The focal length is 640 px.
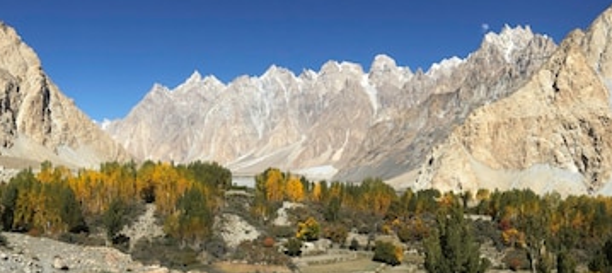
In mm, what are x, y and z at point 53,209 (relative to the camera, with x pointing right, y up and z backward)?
(-18482, -5430, -49235)

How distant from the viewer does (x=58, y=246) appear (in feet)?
106

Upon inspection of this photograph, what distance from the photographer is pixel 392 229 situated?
7124 cm

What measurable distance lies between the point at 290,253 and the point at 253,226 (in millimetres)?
8470

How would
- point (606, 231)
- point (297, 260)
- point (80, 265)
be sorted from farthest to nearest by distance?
point (606, 231)
point (297, 260)
point (80, 265)

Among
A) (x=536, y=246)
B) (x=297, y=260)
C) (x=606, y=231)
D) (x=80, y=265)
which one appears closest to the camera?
(x=80, y=265)

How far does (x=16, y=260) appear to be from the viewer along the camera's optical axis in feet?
91.0

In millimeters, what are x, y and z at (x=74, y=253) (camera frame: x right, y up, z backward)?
(-10736, -5492, -30890)

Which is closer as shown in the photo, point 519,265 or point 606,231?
point 519,265

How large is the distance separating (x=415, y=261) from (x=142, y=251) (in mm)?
22271

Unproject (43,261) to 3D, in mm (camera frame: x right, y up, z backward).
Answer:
(-11323, -5487, -28873)

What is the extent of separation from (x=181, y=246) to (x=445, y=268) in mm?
26270

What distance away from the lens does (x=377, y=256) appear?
54.1 metres

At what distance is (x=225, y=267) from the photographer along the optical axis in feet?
146

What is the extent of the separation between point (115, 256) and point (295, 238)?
2962 cm

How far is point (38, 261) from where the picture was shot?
28507 mm

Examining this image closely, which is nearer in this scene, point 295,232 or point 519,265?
point 519,265

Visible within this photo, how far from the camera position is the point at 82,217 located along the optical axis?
2202 inches

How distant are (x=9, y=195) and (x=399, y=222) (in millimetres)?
40562

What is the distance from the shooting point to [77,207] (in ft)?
179

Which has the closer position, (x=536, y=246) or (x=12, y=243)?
(x=12, y=243)

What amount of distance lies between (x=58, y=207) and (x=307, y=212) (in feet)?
102

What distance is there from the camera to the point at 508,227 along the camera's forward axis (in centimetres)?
6976
